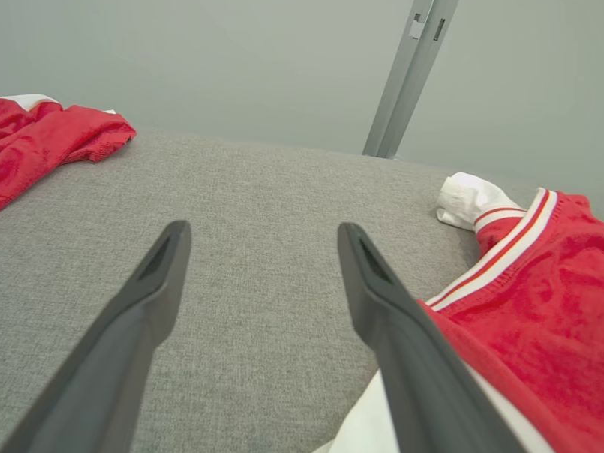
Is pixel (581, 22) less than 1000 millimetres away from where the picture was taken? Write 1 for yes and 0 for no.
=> 1
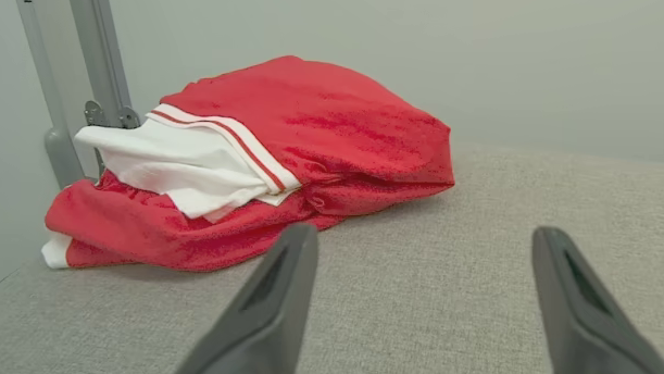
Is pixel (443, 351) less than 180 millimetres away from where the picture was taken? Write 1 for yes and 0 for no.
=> 0
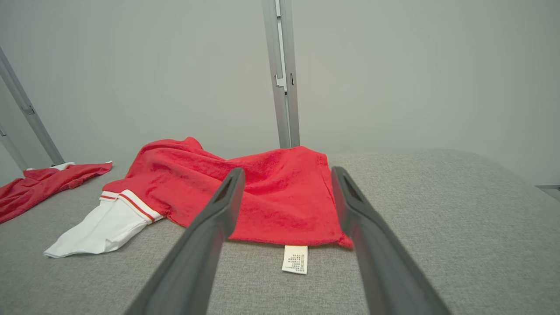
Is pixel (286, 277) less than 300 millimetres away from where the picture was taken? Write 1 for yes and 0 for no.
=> 1
